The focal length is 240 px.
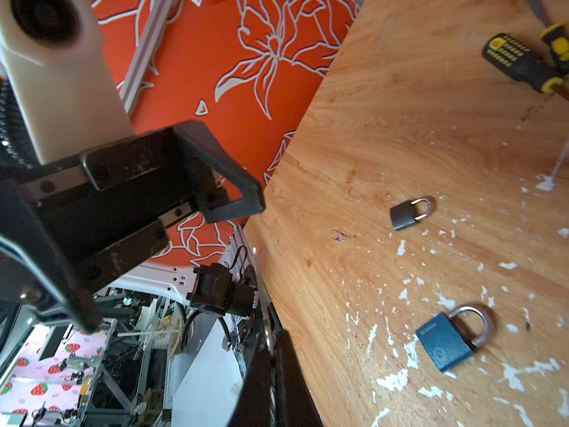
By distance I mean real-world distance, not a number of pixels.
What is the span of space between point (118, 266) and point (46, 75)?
9.9cm

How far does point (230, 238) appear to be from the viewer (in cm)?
82.9

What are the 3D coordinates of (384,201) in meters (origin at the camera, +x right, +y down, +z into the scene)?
(0.148, -0.018, 0.363)

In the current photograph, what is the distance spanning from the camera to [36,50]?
0.309 feet

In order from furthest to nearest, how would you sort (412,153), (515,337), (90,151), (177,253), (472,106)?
(177,253)
(412,153)
(472,106)
(515,337)
(90,151)

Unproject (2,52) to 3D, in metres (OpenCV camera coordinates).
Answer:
(-0.117, -0.063, 0.092)

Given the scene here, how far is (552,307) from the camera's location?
0.200m

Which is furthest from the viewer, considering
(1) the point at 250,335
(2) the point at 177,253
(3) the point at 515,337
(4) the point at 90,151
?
(2) the point at 177,253

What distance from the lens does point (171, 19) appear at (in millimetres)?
552

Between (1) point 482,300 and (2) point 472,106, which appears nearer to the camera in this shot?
(1) point 482,300

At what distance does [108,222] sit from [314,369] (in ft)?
1.097

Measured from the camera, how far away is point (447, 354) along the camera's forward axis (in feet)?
0.753

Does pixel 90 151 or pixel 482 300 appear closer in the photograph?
pixel 90 151

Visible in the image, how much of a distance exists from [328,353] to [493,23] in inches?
18.67

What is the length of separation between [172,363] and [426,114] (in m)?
0.998

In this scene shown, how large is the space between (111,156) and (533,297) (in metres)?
0.327

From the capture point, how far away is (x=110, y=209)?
0.140m

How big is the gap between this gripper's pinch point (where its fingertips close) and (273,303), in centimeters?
41.4

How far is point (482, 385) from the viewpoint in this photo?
8.49 inches

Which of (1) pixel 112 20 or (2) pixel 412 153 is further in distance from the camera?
(1) pixel 112 20

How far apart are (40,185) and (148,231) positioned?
5.6 centimetres

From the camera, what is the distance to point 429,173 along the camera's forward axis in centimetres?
32.1

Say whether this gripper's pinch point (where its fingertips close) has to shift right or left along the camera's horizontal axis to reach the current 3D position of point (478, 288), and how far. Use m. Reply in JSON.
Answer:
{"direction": "right", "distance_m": 0.191}

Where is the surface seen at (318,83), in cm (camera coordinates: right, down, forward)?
(10.3, -37.9, 73.9)

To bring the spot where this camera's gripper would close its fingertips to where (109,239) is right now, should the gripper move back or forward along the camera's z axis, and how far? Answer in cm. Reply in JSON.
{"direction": "forward", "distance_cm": 4.6}

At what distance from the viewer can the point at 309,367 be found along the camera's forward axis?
36.4cm

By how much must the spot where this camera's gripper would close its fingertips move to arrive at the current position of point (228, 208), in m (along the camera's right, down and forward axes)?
(-0.030, -0.051, 0.054)
